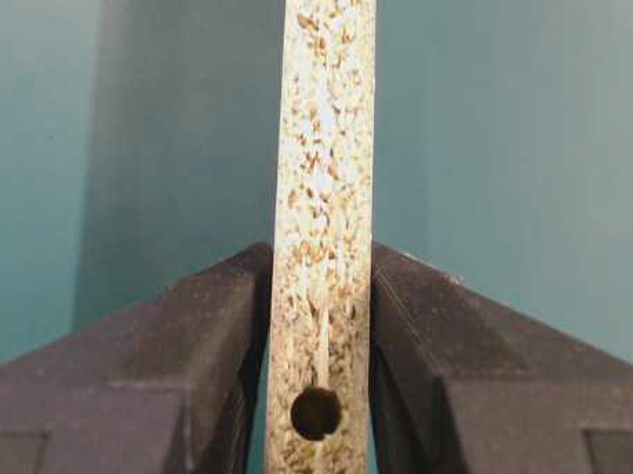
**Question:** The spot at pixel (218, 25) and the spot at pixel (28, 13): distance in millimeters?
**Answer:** ~43 mm

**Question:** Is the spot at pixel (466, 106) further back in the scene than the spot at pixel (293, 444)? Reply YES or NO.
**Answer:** YES

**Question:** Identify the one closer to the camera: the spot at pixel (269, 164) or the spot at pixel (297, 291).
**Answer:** Should be the spot at pixel (297, 291).

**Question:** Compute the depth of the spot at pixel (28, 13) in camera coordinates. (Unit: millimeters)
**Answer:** Roughly 195 mm.

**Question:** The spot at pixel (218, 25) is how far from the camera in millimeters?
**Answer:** About 198 mm from the camera.

